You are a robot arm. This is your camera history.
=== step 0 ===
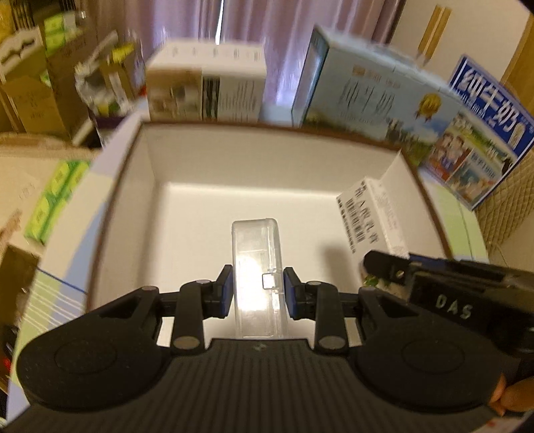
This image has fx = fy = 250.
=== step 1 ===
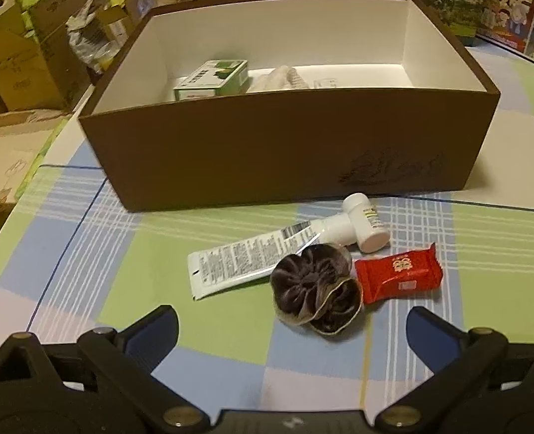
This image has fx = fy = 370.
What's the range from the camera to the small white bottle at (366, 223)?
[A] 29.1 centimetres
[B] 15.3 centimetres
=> A
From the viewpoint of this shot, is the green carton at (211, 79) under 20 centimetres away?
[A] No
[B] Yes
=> A
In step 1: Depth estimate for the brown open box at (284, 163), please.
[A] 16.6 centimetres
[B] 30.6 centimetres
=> B
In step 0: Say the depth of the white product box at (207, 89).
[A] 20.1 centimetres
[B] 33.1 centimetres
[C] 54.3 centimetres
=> B
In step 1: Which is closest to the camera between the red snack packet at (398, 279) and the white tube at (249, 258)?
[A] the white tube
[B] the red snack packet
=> B
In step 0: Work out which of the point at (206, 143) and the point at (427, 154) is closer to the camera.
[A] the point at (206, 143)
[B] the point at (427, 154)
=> A
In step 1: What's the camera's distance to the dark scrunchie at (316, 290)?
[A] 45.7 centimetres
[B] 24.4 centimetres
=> B
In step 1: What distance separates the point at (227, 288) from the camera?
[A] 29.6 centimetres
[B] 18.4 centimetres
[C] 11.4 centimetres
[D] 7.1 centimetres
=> A
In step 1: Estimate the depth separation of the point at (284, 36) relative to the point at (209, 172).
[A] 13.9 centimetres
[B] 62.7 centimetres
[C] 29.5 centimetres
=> A
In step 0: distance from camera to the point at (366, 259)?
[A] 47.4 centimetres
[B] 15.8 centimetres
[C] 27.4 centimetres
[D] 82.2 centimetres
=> B
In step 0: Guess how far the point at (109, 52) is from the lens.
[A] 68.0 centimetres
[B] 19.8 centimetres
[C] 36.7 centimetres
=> A
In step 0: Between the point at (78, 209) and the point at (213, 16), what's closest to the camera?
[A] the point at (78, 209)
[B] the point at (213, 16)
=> A
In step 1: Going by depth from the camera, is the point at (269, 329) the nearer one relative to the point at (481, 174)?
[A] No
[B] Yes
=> B
